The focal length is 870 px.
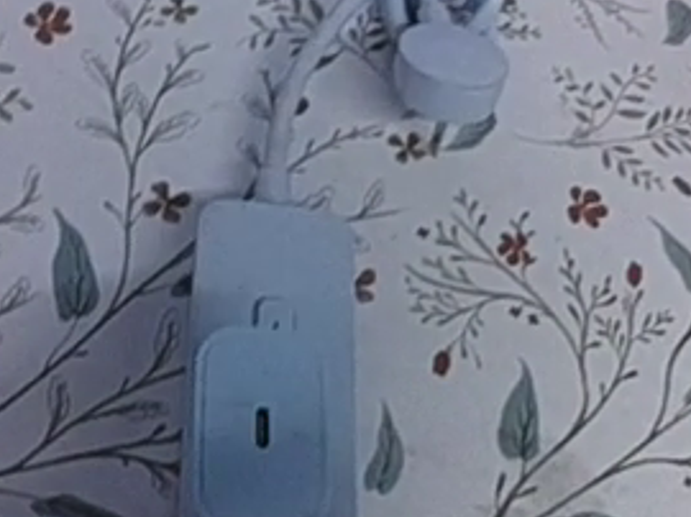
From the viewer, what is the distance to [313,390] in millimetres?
177

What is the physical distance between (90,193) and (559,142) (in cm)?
16.6

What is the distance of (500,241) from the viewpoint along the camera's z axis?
286 millimetres

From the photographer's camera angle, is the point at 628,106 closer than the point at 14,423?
No

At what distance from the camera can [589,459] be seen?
10.31 inches

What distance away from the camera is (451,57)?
0.882 feet

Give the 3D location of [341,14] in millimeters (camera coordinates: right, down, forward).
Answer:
(-2, -85, 297)

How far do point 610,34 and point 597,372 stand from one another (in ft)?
0.49

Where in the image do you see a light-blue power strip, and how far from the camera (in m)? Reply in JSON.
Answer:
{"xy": [270, 259], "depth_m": 0.233}

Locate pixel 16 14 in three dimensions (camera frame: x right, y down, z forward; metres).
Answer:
(-0.113, -0.083, 0.276)

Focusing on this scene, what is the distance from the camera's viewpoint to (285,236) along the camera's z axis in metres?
0.24

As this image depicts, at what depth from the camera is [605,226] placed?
0.30 metres

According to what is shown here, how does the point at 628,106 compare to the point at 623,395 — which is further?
the point at 628,106

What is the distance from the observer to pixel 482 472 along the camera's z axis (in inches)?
9.92

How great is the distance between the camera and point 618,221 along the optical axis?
0.30m

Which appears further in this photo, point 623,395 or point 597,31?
point 597,31

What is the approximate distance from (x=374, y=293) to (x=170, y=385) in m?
0.07

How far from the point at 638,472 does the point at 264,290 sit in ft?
0.44

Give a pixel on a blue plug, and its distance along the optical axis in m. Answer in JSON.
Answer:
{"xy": [259, 433], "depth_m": 0.170}
